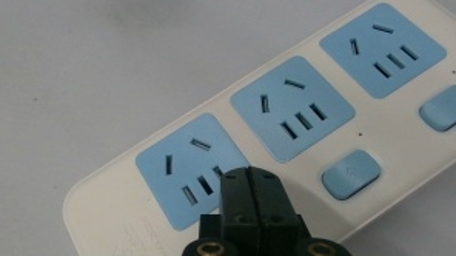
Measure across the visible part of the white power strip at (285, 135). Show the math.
True size ≈ 6.9 cm
Edges: (247, 75), (348, 235)
Size in the image = sqrt((348 - 247)^2 + (235 - 75)^2) = 189 px
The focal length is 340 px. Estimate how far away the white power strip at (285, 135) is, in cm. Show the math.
Distance from the camera = focal length * true size / size in the image = 340 * 6.9 / 189 = 12.4 cm
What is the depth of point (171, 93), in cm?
16.6
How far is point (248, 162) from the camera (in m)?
0.117
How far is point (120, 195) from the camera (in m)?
0.120
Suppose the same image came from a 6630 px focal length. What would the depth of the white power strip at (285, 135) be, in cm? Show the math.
Distance from the camera = focal length * true size / size in the image = 6630 * 6.9 / 189 = 242.0 cm
